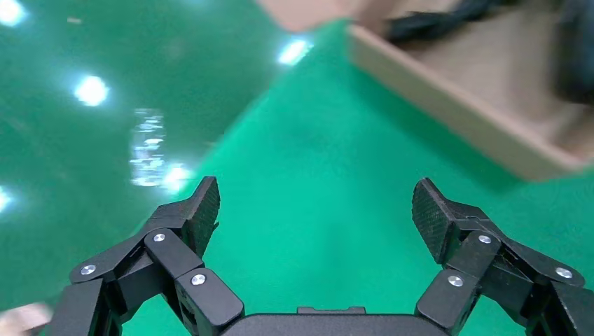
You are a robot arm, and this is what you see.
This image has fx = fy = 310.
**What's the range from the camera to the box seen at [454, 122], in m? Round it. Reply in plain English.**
I'd estimate 0.24m.

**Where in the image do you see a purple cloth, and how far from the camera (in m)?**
No purple cloth in view, so I can't say.

